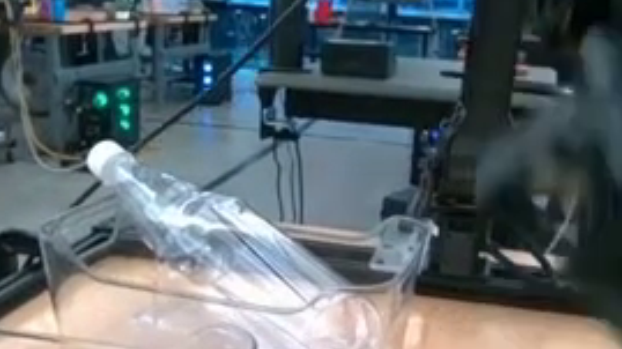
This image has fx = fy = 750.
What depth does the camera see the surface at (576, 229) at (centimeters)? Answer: 29.2
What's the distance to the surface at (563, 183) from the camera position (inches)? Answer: 11.0
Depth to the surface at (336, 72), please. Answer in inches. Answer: 48.4
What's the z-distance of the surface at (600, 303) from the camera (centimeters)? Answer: 29.0
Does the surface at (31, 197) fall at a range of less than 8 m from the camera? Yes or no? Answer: Yes
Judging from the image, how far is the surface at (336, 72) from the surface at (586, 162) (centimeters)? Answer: 97.3
